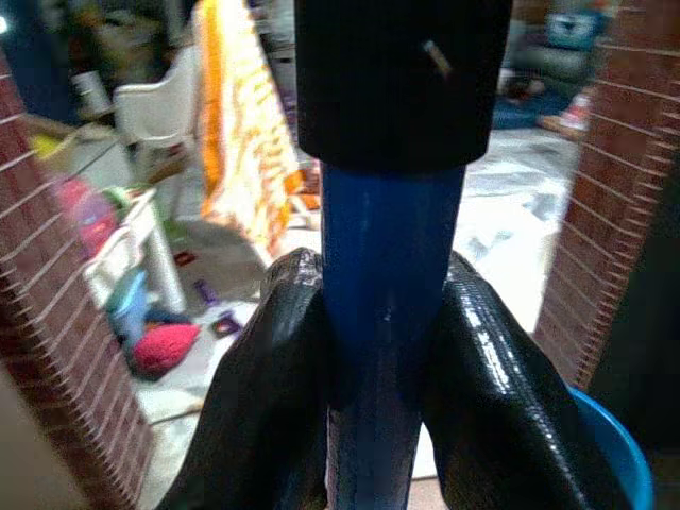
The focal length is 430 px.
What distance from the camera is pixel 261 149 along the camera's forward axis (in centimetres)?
129.8

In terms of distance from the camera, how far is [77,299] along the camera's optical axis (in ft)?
2.33

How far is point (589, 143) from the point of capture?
714mm

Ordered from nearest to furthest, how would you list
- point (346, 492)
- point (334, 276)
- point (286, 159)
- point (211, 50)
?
point (334, 276) < point (346, 492) < point (211, 50) < point (286, 159)

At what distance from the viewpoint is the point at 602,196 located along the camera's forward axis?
2.266 ft

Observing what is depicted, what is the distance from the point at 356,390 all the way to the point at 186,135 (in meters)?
1.23

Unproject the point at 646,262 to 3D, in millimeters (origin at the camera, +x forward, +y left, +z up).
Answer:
(657, -466, -20)

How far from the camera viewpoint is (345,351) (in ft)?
0.23

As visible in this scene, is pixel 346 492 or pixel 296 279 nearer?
pixel 296 279

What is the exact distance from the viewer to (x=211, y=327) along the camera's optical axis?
1273 millimetres

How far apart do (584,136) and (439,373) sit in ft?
2.62

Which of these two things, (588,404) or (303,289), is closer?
(303,289)

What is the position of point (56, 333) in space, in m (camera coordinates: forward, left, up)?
(0.641, 0.421, -0.124)

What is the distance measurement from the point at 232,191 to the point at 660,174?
0.96 metres

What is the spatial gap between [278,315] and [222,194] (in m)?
1.17

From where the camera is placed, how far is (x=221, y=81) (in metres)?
1.14

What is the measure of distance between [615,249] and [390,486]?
718 mm

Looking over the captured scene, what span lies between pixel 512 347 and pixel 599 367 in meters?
0.87

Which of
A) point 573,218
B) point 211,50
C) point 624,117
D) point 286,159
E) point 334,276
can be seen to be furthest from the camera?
point 286,159

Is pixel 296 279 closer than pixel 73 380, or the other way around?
pixel 296 279

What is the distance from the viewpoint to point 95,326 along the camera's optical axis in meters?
0.76

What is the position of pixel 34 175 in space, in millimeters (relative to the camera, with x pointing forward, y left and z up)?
(626, 443, 107)

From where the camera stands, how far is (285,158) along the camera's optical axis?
55.36 inches
